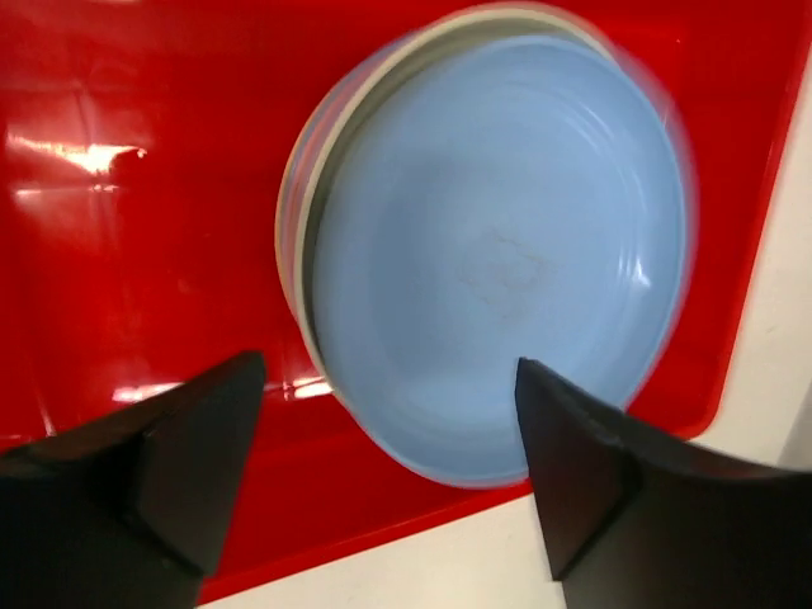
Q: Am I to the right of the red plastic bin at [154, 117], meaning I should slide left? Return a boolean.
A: true
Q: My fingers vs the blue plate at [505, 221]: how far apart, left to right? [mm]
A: right 51 millimetres
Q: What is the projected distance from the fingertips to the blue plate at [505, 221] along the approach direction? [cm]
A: 9.5 centimetres
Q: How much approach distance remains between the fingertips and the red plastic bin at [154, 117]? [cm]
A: 12.6 centimetres
